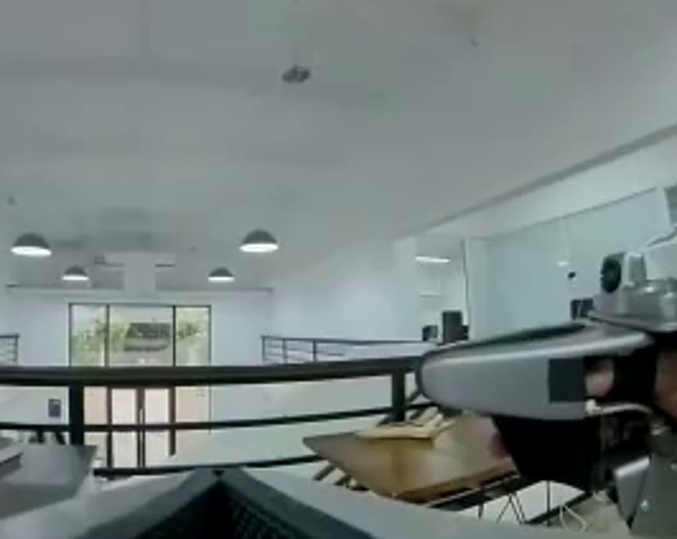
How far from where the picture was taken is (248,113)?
4.114 metres

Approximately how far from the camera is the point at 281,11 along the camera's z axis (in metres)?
2.790

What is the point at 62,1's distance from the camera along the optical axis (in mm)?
2047

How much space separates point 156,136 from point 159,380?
12.733 ft

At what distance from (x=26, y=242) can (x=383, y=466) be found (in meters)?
4.737

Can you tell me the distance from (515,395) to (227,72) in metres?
3.921

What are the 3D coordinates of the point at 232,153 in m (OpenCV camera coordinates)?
(-1.350, -1.578, 4.917)

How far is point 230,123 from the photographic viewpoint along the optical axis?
13.891 feet

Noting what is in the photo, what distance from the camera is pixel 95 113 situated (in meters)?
3.483

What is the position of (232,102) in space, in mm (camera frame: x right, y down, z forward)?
(-1058, -1831, 3887)

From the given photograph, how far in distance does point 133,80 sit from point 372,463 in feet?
12.469

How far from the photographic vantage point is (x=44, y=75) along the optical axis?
269.7 cm

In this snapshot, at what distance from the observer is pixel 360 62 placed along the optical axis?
11.683 feet

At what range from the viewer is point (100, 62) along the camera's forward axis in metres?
2.804

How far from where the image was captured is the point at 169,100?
3.613 m

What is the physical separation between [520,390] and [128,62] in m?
3.877

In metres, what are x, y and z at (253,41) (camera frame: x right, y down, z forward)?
(-0.636, -2.009, 3.060)

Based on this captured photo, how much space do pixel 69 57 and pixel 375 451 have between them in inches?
149.34
